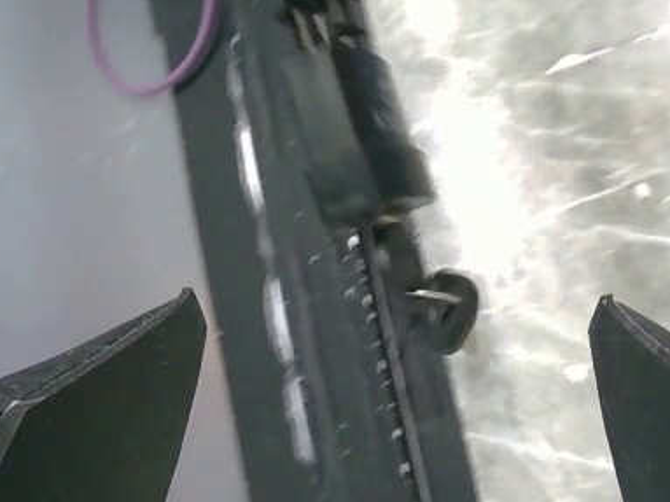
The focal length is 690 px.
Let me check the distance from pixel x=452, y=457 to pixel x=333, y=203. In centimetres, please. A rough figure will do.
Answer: 27
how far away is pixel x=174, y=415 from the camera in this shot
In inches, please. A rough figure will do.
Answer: 5
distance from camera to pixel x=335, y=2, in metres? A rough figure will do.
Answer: 0.19
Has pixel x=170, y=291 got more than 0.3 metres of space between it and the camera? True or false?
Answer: true
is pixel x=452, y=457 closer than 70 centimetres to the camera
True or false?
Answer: true
